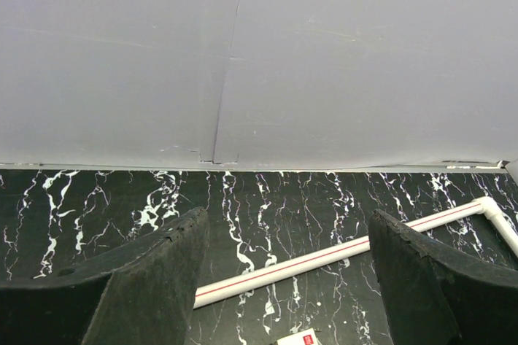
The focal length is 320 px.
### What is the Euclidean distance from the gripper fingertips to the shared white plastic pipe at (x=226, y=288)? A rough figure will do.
approximately 14 in

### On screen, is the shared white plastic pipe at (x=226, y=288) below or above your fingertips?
below

